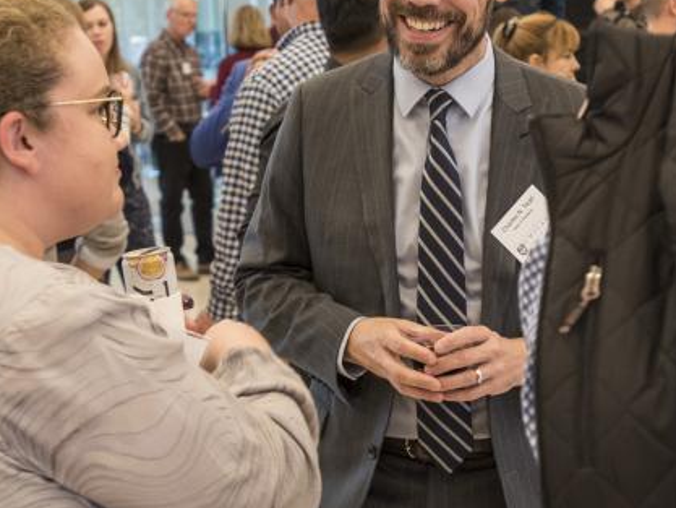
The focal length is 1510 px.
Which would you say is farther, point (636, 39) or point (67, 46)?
point (67, 46)

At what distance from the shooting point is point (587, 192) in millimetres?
1361

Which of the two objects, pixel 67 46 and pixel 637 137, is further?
pixel 67 46

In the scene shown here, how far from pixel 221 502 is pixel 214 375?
0.19m

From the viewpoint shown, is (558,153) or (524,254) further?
(524,254)

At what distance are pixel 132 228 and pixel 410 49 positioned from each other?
2.56 m

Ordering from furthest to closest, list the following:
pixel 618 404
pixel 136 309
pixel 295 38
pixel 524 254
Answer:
pixel 295 38 → pixel 524 254 → pixel 136 309 → pixel 618 404

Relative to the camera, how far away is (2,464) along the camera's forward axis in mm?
1517

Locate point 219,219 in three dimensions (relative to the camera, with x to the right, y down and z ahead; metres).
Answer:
(-0.26, -0.08, 3.38)

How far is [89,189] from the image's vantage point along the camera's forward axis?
169cm

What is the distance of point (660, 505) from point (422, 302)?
1.17m

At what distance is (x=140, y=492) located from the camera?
4.98 ft

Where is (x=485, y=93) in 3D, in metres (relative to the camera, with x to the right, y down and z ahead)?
(0.25, -0.27, 2.51)

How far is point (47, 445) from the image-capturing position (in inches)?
59.3

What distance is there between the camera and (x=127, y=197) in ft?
15.7

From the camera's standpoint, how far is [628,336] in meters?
1.30

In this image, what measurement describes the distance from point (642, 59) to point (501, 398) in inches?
44.3

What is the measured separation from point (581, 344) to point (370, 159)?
1199 mm

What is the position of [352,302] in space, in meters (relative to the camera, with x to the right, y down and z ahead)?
(0.02, 0.08, 2.51)

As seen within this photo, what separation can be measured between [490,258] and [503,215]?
0.07 m

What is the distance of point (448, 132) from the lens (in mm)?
2515

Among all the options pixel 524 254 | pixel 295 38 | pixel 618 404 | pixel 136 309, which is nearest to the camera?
pixel 618 404

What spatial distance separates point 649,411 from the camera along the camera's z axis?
1285mm
